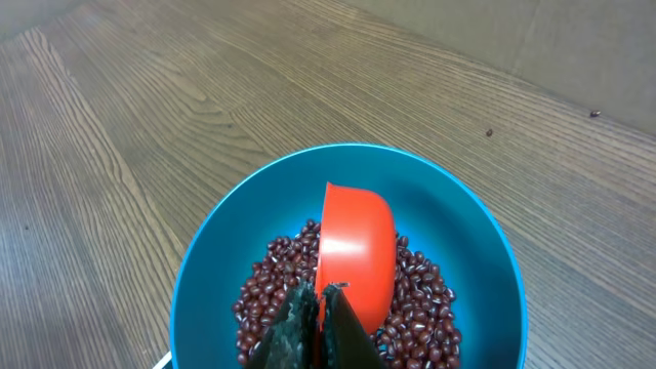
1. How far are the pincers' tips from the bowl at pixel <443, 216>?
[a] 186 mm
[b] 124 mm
[b] 124 mm
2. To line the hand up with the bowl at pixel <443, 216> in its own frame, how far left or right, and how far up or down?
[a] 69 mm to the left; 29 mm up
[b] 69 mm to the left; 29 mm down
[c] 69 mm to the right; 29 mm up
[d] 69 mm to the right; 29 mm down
[d] 69 mm to the right; 29 mm down
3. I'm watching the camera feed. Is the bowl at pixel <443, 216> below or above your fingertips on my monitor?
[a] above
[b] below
[a] above
